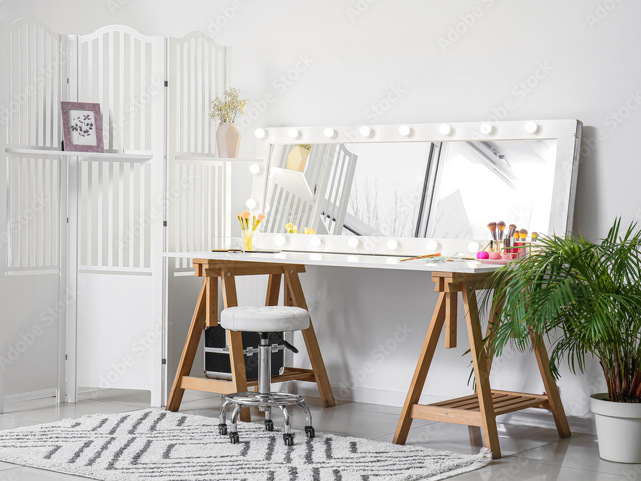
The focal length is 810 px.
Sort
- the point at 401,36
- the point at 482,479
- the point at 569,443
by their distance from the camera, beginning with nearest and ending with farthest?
the point at 482,479 → the point at 569,443 → the point at 401,36

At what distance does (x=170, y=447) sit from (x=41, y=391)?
1.49 m

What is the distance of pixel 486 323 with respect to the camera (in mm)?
4156

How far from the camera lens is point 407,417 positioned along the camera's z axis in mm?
3550

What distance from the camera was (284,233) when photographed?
4.61 m

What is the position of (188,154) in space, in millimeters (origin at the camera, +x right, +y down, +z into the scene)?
(-738, -480, 4537)

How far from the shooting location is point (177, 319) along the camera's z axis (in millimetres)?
4540

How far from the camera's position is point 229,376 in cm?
439

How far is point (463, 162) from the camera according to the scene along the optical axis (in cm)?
409

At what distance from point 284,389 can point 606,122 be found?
7.71 feet

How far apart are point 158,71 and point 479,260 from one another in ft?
6.55

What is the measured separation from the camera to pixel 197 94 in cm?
466

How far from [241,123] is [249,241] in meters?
0.99

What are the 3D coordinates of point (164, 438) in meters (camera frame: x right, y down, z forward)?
(-0.69, 0.88, 3.60)

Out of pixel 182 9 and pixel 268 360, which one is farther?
pixel 182 9

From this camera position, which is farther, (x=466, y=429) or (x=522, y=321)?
(x=466, y=429)

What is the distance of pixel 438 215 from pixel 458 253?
0.23 metres

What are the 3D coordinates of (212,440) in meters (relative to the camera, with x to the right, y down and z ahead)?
(-0.48, 0.88, 3.57)

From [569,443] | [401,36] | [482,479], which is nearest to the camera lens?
[482,479]

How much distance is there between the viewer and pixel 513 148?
3.97m

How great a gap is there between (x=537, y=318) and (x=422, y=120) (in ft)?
5.08

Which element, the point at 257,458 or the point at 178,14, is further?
the point at 178,14

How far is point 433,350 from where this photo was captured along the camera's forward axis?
3.55 meters
